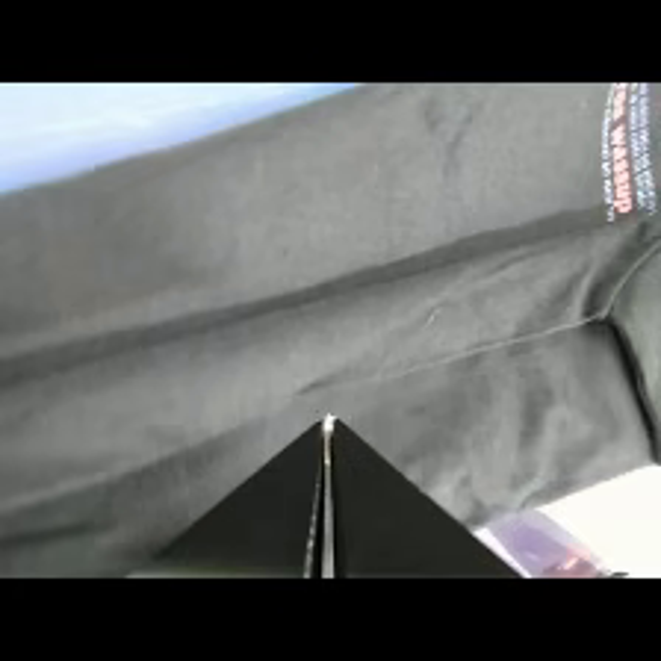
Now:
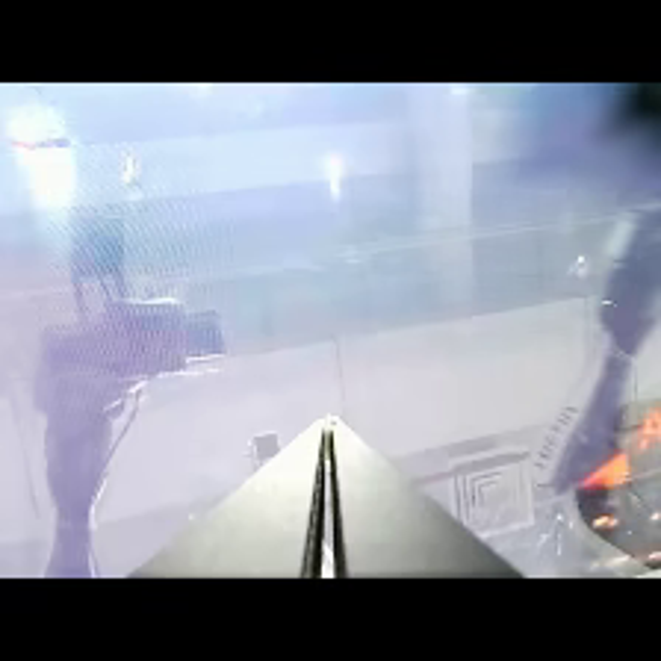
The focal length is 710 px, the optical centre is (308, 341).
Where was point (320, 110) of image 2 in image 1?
out of view
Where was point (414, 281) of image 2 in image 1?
out of view
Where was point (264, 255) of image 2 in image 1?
out of view
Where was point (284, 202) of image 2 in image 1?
out of view
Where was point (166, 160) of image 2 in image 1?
out of view
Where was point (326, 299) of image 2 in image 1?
out of view
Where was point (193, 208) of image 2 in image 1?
out of view
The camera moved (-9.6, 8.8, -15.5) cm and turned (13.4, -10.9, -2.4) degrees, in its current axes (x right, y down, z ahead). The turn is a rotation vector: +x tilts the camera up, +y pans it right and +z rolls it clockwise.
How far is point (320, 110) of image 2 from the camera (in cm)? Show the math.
In image 1: out of view, so can't triangulate
Estimated depth: about 29.9 cm
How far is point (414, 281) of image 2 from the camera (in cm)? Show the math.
In image 1: out of view, so can't triangulate
Estimated depth: about 32.5 cm
